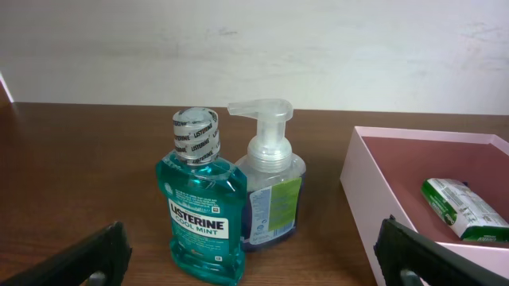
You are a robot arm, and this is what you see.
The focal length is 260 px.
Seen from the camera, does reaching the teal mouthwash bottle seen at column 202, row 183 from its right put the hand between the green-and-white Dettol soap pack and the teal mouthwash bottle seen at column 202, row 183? yes
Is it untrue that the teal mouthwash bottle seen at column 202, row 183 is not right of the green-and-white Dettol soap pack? no
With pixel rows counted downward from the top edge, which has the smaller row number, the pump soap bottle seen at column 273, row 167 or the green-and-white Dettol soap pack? the pump soap bottle
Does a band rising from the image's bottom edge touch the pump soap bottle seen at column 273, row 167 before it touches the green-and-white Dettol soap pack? no
